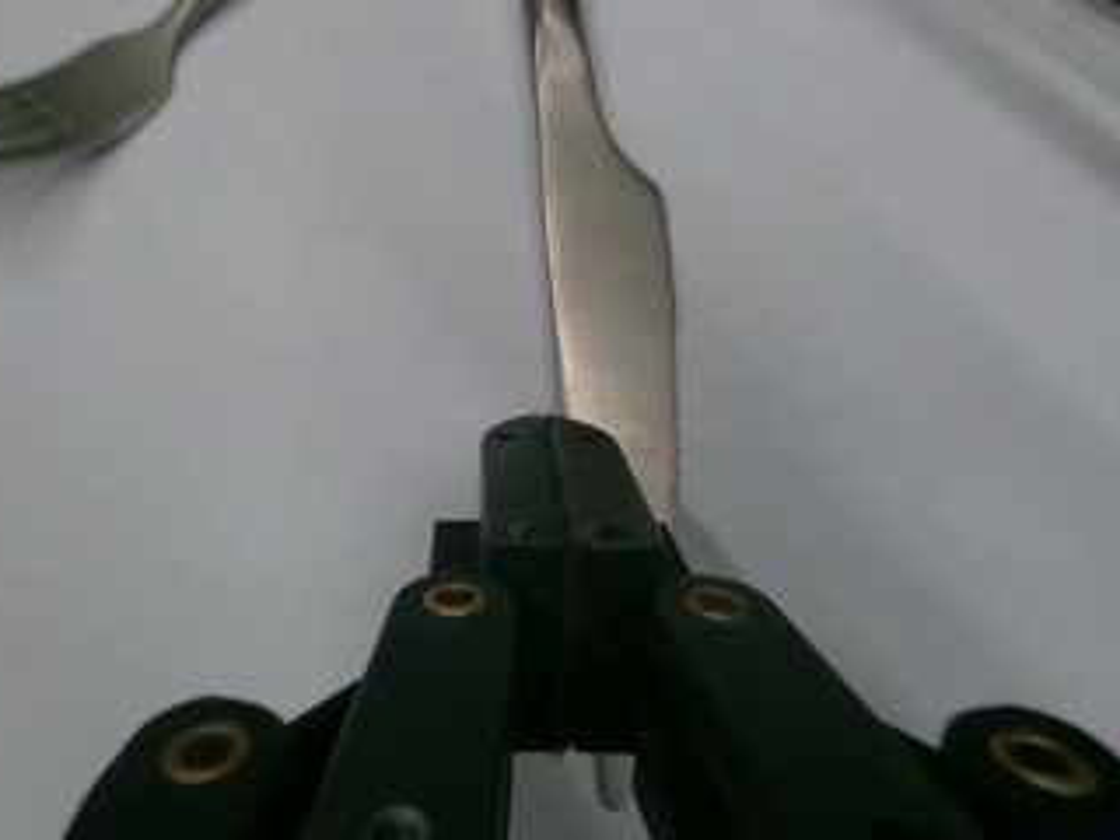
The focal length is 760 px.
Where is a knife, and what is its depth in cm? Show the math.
Pixel: (603, 201)
Edges: (547, 267), (665, 255)
Apparent size = sqrt((665 - 547)**2 + (267 - 255)**2) = 119 px
Real size ~ 2.0 cm
Distance from the camera = focal length * real size / apparent size = 760 * 2.0 / 119 = 12.8 cm
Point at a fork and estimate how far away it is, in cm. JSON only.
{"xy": [64, 113], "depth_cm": 13.9}
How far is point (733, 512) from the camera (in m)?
0.11
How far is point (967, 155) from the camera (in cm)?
12.9
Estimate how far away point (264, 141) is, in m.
0.14
